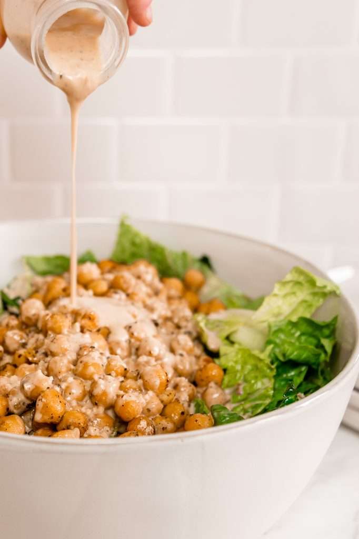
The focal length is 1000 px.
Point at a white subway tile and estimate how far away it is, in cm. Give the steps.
Position in the image: (283, 152)
Endpoints: (229, 153), (337, 150)
Apparent span = √((337 − 229)² + (153 − 150)²) = 108 px
Physical span ≈ 15.0 cm
Distance = focal length × physical span / apparent span = 1000 × 15.0 / 108 = 138.9 cm
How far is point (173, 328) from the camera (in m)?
1.13
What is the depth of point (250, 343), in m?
1.10
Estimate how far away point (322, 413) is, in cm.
86.8
